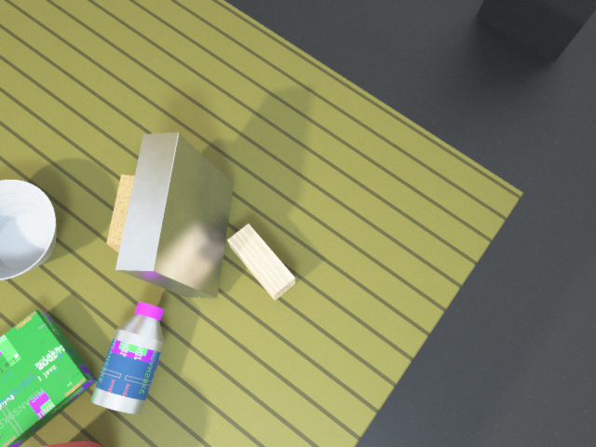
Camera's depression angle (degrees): 73°
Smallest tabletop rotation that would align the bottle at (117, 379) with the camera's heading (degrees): 15°
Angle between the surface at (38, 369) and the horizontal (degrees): 0°
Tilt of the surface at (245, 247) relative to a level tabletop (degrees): 0°
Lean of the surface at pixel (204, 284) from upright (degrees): 18°
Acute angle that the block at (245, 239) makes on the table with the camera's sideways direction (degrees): 50°
